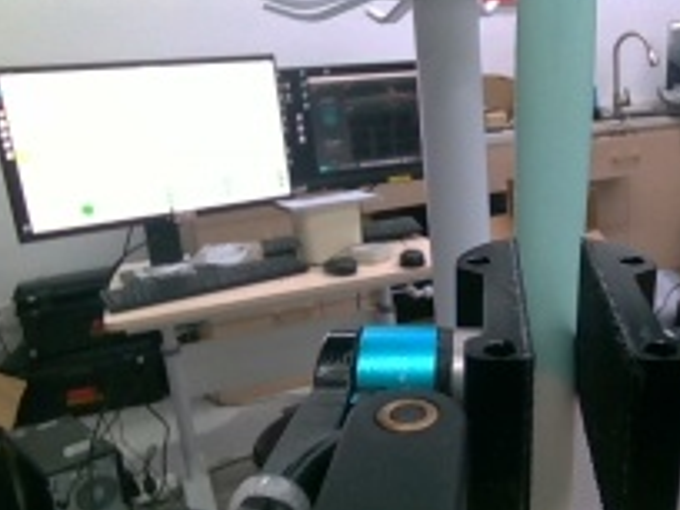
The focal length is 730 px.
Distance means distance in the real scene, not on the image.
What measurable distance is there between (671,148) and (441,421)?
333.6cm

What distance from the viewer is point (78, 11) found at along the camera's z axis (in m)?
2.89

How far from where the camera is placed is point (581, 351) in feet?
0.31

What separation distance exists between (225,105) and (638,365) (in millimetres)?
1837

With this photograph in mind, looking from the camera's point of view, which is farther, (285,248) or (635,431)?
(285,248)

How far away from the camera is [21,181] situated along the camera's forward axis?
1.66m

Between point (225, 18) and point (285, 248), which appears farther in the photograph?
point (225, 18)

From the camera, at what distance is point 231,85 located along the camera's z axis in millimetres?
1846

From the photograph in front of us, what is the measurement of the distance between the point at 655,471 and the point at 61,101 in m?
1.76

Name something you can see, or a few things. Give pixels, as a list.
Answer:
- mint handle (551, 121)

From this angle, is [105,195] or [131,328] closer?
[131,328]

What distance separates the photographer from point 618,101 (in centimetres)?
357.0

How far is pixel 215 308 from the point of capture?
1.58 metres

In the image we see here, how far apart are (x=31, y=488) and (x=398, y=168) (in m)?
1.17

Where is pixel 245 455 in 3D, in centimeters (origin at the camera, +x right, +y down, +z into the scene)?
(-27.9, 61.3, 229.4)

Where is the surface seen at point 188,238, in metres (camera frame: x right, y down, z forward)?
(-0.375, -0.042, 1.960)

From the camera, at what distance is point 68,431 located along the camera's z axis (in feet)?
5.84

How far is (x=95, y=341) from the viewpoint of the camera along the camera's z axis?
2890mm
